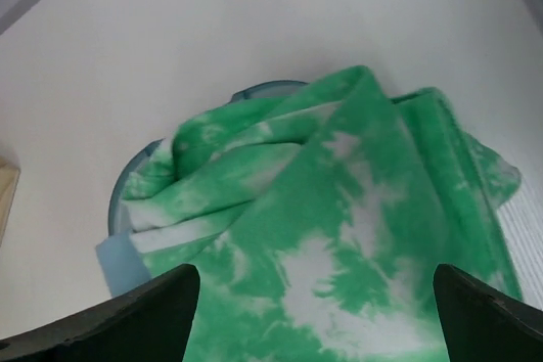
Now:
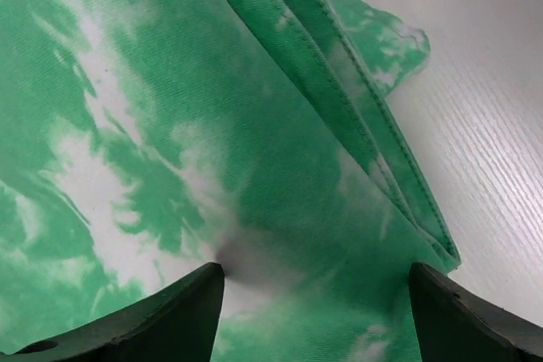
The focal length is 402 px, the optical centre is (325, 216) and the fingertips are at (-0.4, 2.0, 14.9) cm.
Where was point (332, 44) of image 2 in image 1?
[476, 191]
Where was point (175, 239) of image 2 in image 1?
[355, 306]
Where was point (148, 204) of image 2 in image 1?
[343, 282]
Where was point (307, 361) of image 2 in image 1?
out of view
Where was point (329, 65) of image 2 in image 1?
[476, 207]
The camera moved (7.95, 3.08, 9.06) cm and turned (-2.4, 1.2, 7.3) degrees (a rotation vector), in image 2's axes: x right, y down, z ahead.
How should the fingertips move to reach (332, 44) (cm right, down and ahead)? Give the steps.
Match in image 1: (476, 191)
Lens distortion: small
Without the rotation = (476, 191) rotated by (2.4, -1.2, -7.3) degrees = (462, 156)
Parallax in x = 462 − 332 = 130 px
Pixels from centre = 462 − 325 = 137 px
Depth = (focal length × move right − pixels from centre × move ahead) / parallax = (402 × 7.95 − 137 × 9.06) / 130 = (3195.9 − 1241.22) / 130 = 1954.68 / 130 = 15.0 cm
Right of the camera = (x − centre x) × depth / focal length = (332 − 325) × 15.0 / 402 = 0.3 cm
Down from the camera = (y − centre y) × depth / focal length = (44 − 216) × 15.0 / 402 = -6.4 cm
Offset = (right, down, depth) − fingertips = (0.3, -6.4, 15.0) − (-0.4, 2.0, 14.9) = (0.7, -8.4, 0.1) cm
Between the fingers? no
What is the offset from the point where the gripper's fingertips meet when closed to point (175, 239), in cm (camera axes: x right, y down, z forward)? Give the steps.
Match in image 1: (355, 306)
Lens distortion: small
Without the rotation = (355, 306) rotated by (2.4, -1.2, -7.3) degrees = (356, 284)
Parallax in x = 356 − 175 = 181 px
Pixels from centre = 356 − 325 = 31 px
Depth = (focal length × move right − pixels from centre × move ahead) / parallax = (402 × 7.95 − 31 × 9.06) / 181 = (3195.9 − 280.86) / 181 = 2915.04 / 181 = 16.1 cm
Right of the camera = (x − centre x) × depth / focal length = (175 − 325) × 16.1 / 402 = -6.0 cm
Down from the camera = (y − centre y) × depth / focal length = (239 − 216) × 16.1 / 402 = 0.9 cm
Offset = (right, down, depth) − fingertips = (-6.0, 0.9, 16.1) − (-0.4, 2.0, 14.9) = (-5.6, -1.1, 1.2) cm
Between the fingers? no
